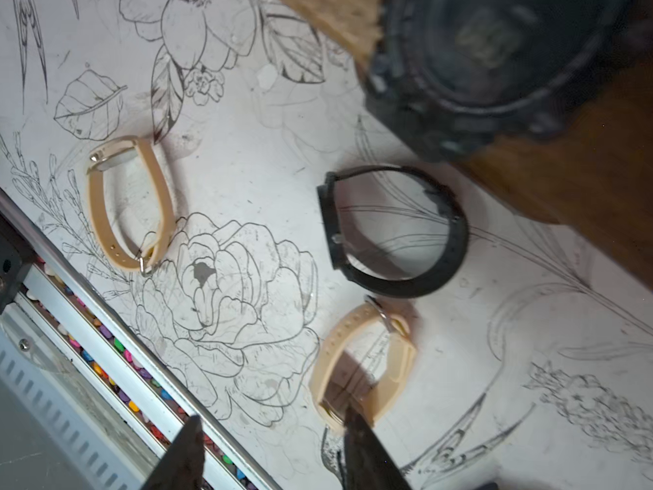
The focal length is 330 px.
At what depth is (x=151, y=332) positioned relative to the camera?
0.217 metres

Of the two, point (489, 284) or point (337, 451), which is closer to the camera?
point (489, 284)

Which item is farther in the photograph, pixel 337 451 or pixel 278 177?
pixel 337 451

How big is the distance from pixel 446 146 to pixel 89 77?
21.6 cm

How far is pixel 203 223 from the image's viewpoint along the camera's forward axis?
19.7 cm

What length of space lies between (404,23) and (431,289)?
11.4 cm

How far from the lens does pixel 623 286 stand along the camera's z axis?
0.588 feet

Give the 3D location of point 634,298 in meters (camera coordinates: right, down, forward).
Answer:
(0.140, 0.024, 0.180)

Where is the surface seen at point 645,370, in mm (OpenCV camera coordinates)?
(150, 56, 186)

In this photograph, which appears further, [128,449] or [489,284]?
[128,449]

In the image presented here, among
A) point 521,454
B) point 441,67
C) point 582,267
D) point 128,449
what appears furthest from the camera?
point 128,449

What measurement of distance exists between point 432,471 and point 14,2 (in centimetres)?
37.8

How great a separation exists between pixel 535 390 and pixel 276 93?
201mm

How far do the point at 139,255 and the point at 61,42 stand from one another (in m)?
0.134

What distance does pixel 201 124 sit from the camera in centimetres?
18.6

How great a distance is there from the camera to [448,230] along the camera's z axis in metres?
0.183

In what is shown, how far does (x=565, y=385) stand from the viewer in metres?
0.192

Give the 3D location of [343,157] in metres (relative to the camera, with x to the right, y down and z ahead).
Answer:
(0.008, -0.044, 0.181)

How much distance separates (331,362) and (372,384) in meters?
0.050

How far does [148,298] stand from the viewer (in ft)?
0.698

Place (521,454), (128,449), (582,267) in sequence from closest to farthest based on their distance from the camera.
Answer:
(582,267) < (521,454) < (128,449)

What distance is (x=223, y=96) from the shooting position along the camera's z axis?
7.13 inches

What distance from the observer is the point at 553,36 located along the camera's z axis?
0.252 ft
